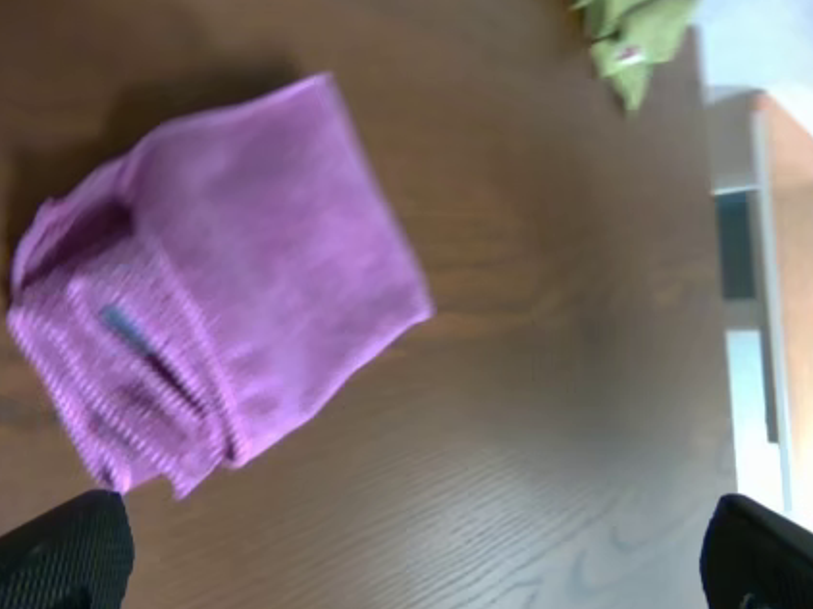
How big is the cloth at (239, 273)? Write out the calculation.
True size ≈ 14.4 cm
Endpoints: (45, 382), (380, 196)
Size in pixels = sqrt((380 - 45)^2 + (382 - 196)^2) = 383 px
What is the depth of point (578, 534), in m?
0.488
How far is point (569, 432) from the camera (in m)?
0.487
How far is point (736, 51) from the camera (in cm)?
89.9
